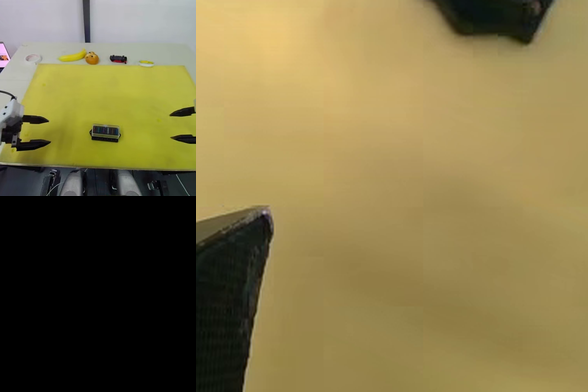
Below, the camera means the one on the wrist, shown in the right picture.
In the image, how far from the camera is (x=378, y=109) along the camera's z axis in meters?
0.196

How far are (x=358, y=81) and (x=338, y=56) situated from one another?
0.039 ft

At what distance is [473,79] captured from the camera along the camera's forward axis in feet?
0.671

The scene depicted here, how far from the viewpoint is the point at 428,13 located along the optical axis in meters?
0.215

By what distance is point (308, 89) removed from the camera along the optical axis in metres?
0.198

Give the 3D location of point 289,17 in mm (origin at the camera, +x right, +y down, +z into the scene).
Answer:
(-35, -61, 210)

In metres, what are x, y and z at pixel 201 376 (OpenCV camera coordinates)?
(-0.023, 0.022, 0.076)

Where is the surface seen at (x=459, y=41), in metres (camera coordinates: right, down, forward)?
(0.024, -0.054, 0.211)

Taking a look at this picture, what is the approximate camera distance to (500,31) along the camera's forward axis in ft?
0.686

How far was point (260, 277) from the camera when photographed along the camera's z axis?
0.103 metres

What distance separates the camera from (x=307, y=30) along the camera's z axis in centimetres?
20.8

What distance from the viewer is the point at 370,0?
0.216 meters

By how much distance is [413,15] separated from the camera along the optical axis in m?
0.214
